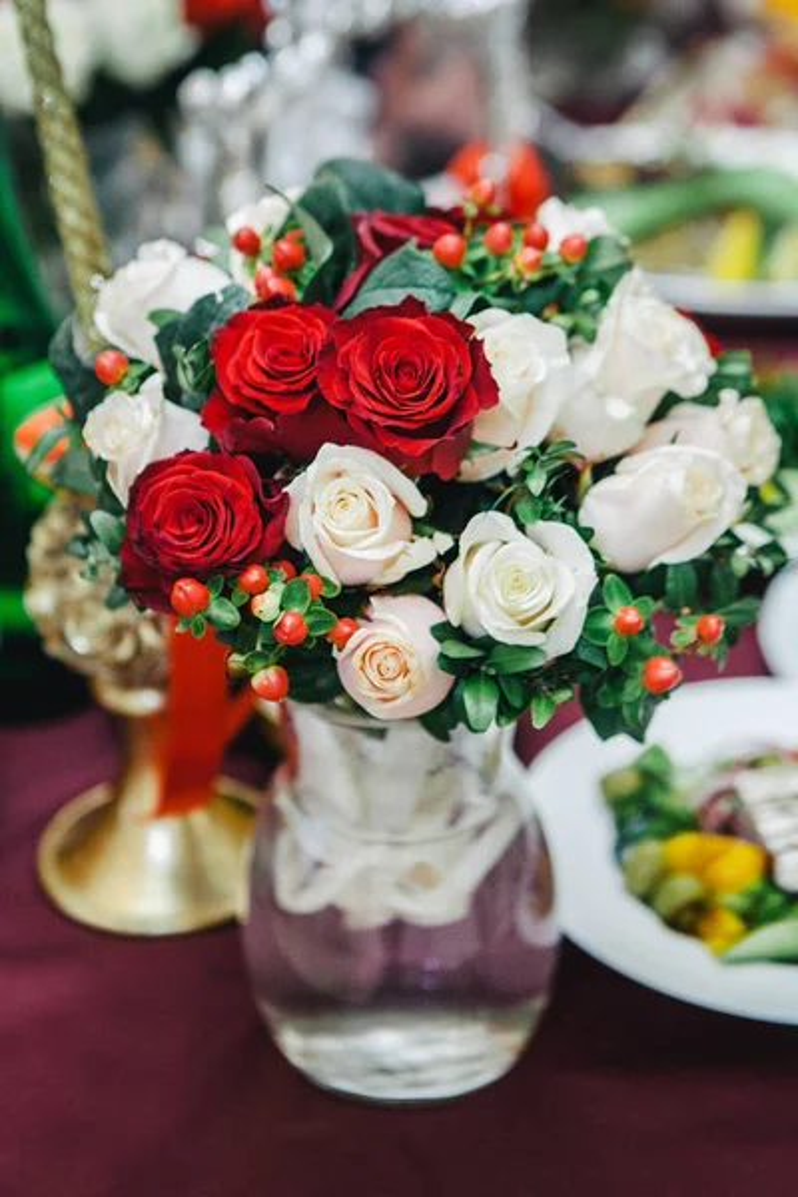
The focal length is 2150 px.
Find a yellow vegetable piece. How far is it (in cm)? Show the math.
Location: (737, 248)
Opposite edges: (725, 282), (749, 210)
Size in the image = √((749 - 725)² + (282 - 210)²) = 76 px
Actual size ≈ 5.8 cm
Depth = focal length · actual size / size in the image = 2150 · 5.8 / 76 = 164.1 cm
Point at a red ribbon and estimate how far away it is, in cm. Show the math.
Location: (196, 723)
Opposite edges: (184, 812), (208, 631)
Size in the image = √((208 - 184)² + (812 - 631)²) = 183 px
Actual size ≈ 8.0 cm
Depth = focal length · actual size / size in the image = 2150 · 8.0 / 183 = 94.0 cm
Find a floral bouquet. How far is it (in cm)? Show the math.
Location: (419, 459)
Opposite edges: (54, 364), (779, 549)
Size in the image = √((779 - 54)² + (549 - 364)²) = 748 px
Actual size ≈ 26.0 cm
Depth = focal length · actual size / size in the image = 2150 · 26.0 / 748 = 74.7 cm
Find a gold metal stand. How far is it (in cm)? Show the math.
Location: (144, 846)
Opposite edges: (106, 687), (168, 934)
Size in the image = √((168 - 106)² + (934 - 687)²) = 255 px
Actual size ≈ 11.4 cm
Depth = focal length · actual size / size in the image = 2150 · 11.4 / 255 = 96.1 cm
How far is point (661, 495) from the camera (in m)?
0.738
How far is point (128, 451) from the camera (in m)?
0.750
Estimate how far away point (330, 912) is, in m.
0.828
